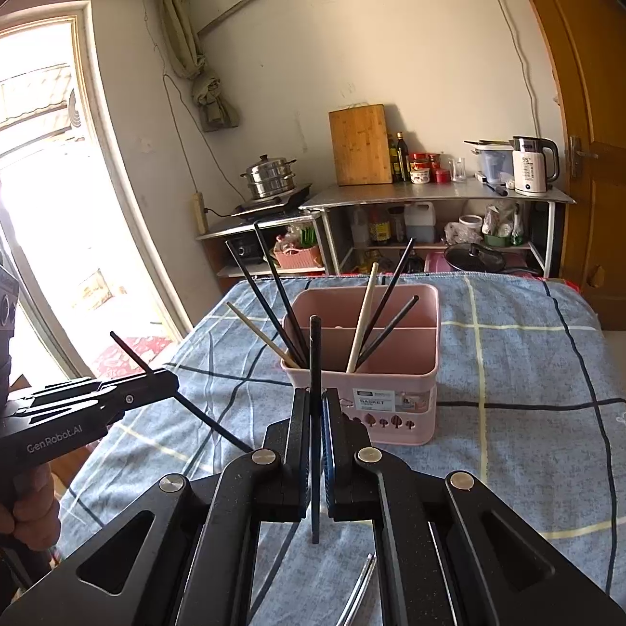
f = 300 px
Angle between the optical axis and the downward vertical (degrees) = 58
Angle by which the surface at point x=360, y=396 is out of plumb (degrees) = 3
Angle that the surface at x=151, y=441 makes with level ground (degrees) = 0
